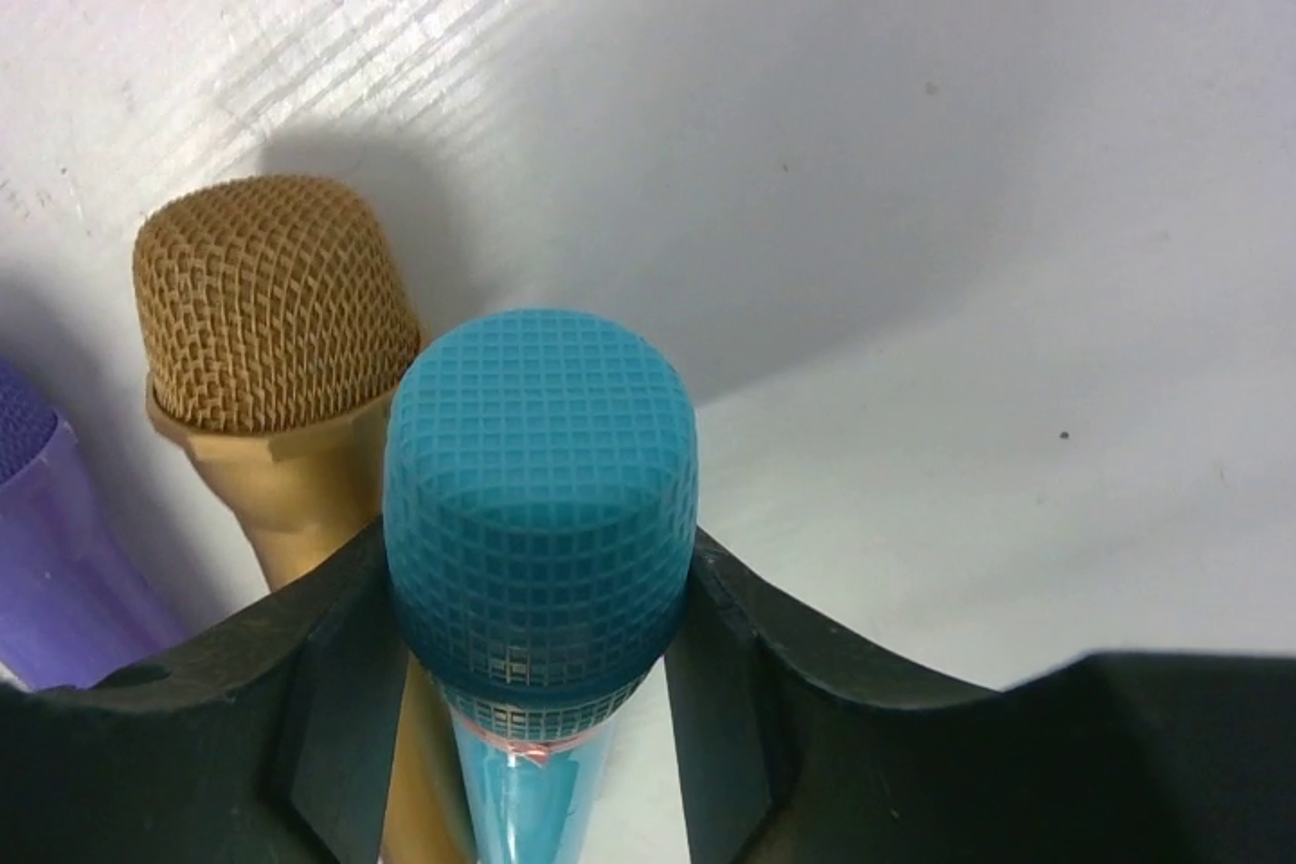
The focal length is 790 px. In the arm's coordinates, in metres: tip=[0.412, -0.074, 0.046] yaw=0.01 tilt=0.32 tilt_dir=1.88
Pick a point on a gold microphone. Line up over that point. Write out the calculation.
Gold microphone: at (279, 328)
Spot straight below the gripper: (536, 526)
Offset right in the picture ≈ -0.040 m
Offset up in the picture ≈ 0.042 m
Picture right, in the arm's axes = (cos(yaw), sin(yaw)) = (cos(0.01), sin(0.01)) = (1.000, 0.010)
Picture up, in the arm's axes = (-sin(yaw), cos(yaw)) = (-0.010, 1.000)
Move = offset right * picture right + offset up * picture up = -0.040 * (1.000, 0.010) + 0.042 * (-0.010, 1.000) = (-0.040, 0.042) m
Goal = tip + move = (0.412, -0.074) + (-0.040, 0.042) = (0.372, -0.032) m
Length of the move = sqrt((-0.040)^2 + 0.042^2) = 0.058 m
Lined up to begin with (within 0.02 m)? 0.058 >= 0.02, so no
